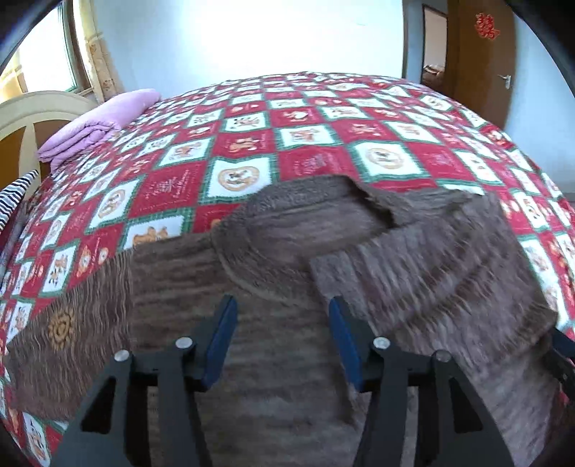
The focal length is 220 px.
Input: If you stretched a string from the surface at (283, 59) straight to the surface at (168, 78), how long would it be?
A) 331 mm B) 934 mm C) 1570 mm D) 556 mm
Output: B) 934 mm
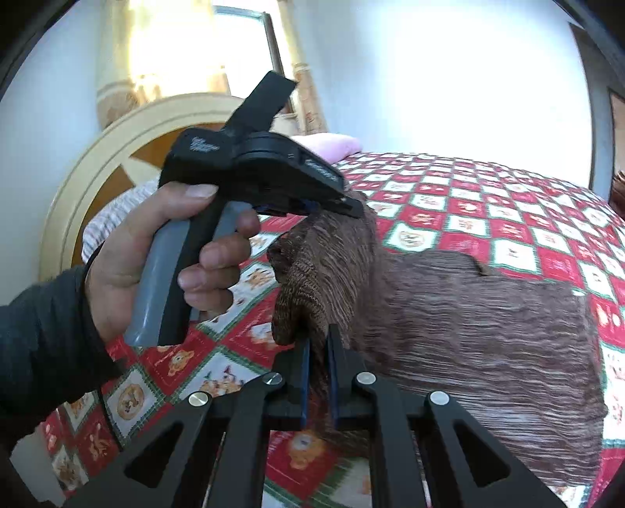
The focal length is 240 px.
Input: If you stretched a string from the surface at (463, 217) straight to the surface at (145, 284), how long would it be?
A) 1026 mm B) 528 mm
Output: B) 528 mm
